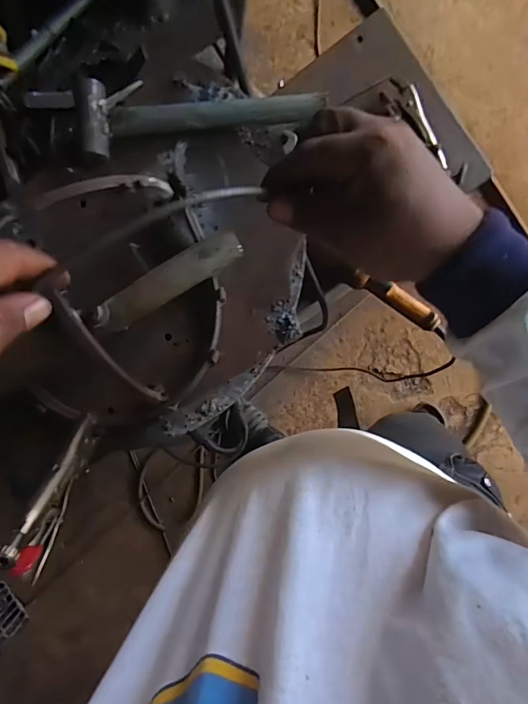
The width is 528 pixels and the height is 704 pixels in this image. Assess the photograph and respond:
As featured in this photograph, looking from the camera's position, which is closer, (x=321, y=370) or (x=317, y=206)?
(x=317, y=206)

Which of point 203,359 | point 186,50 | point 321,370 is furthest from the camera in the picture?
point 321,370

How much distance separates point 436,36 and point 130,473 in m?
1.515

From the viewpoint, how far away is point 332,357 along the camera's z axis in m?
1.273

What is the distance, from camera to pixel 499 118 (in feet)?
4.240

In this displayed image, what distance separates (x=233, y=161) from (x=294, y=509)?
359 millimetres

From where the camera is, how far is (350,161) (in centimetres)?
25.7

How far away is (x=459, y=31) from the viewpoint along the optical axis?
52.84 inches

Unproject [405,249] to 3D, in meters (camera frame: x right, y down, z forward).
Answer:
(0.082, -0.059, 0.267)

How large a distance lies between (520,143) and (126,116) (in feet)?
4.078

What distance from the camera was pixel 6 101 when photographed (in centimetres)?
51.4

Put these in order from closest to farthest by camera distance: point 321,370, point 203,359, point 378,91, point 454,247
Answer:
point 454,247 < point 203,359 < point 378,91 < point 321,370

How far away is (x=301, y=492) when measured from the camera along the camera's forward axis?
280 mm

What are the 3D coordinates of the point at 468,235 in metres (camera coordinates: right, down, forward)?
(0.113, -0.063, 0.254)

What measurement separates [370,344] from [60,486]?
1039 mm

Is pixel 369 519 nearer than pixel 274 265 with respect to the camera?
Yes

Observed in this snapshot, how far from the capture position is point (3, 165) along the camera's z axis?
49.5 cm

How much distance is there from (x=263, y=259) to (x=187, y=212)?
0.280 ft

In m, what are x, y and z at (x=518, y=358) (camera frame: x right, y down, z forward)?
(0.146, 0.004, 0.256)

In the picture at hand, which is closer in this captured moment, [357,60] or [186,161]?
[186,161]

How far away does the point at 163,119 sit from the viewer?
465mm

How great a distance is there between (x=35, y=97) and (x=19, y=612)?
4.483 ft

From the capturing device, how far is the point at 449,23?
1346 mm
